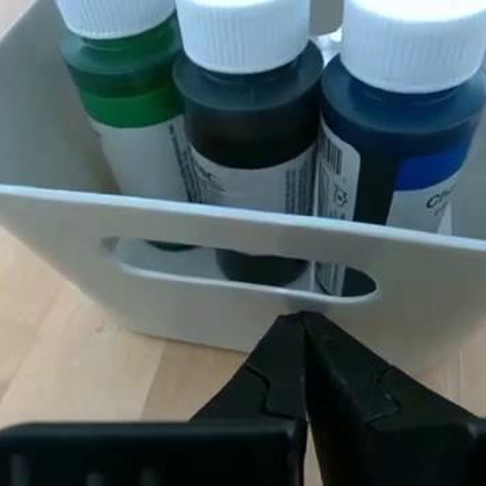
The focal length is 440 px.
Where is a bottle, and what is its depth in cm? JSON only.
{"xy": [404, 80], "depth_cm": 8.1}
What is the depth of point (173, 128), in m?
0.121
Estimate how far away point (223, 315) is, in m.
0.120
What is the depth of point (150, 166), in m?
0.128
